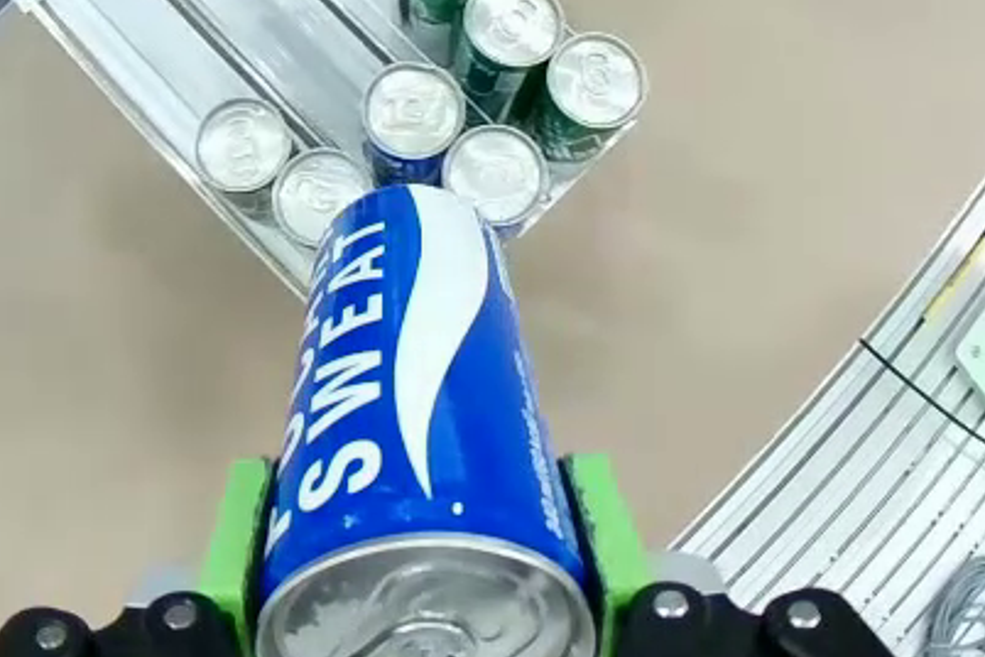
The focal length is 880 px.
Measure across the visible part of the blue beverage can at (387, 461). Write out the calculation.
Physical size ≈ 4.3 cm
Edges: (283, 452), (556, 477)
Size in pixels = sqrt((556 - 283)^2 + (477 - 452)^2) = 274 px
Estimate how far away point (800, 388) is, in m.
0.56
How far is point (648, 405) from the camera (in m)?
0.56
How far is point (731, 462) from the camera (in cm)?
55.6
